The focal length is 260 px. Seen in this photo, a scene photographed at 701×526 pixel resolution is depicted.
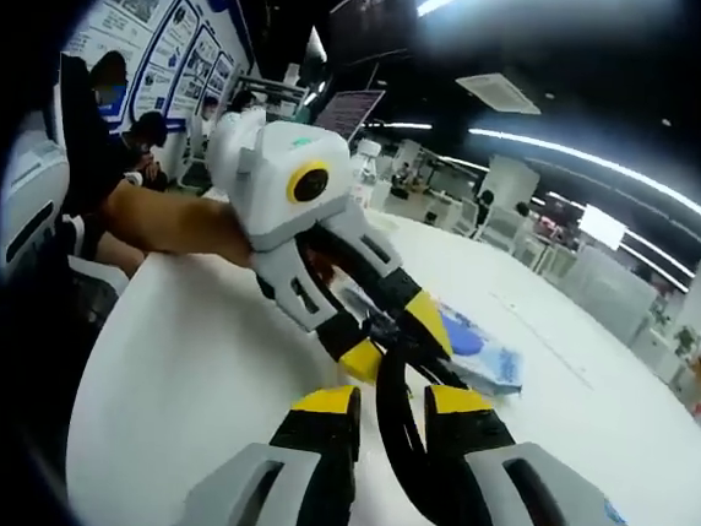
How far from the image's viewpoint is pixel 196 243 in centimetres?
21.7

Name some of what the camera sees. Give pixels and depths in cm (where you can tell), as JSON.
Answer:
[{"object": "blue packet", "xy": [474, 347], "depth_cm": 24.3}, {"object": "chair", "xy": [27, 218]}, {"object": "black cord", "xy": [401, 464]}]

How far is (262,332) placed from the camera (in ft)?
0.663

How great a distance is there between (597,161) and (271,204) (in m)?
4.427

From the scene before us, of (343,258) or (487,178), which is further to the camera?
(487,178)

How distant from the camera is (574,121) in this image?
6.741 ft

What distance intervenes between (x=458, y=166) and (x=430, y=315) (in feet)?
17.387

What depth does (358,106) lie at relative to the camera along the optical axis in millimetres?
744

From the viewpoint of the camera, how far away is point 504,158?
4.144 m

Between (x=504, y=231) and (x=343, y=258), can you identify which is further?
(x=504, y=231)

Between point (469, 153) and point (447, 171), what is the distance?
585mm

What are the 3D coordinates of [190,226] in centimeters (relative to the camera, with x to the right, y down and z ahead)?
(-15.2, -3.5, 21.1)

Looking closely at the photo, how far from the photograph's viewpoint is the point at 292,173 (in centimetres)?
12.3

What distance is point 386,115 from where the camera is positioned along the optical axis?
4997mm

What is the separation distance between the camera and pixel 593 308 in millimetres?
717

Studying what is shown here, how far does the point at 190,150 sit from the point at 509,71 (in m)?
3.269

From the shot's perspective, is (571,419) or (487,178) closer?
(571,419)

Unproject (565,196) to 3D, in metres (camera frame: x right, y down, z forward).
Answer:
(3.944, -1.322, 3.561)
